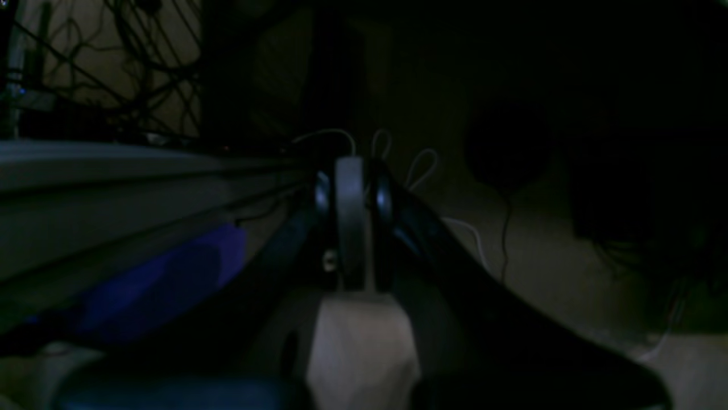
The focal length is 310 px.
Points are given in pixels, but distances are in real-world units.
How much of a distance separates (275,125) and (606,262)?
825 mm

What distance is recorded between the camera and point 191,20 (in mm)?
686

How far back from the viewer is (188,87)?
0.706 meters

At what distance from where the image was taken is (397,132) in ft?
2.282

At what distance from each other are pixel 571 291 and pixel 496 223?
243 mm

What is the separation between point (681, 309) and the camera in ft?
2.429

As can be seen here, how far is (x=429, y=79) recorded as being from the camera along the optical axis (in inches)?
26.53

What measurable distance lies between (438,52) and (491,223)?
0.396 metres

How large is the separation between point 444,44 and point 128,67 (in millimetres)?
710

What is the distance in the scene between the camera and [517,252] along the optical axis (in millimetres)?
718

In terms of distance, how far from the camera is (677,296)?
2.410 ft

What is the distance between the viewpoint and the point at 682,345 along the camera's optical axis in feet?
2.484

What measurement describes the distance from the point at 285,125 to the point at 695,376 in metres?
1.190

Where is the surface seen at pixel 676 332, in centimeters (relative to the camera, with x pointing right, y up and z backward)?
(76.4, -31.1, -75.1)

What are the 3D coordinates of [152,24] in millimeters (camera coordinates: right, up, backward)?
(-475, 404, -688)

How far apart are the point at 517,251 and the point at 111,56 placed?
102.9 cm

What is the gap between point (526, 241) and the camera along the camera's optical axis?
0.714m

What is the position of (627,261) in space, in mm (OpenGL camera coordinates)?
(610, -129, -720)
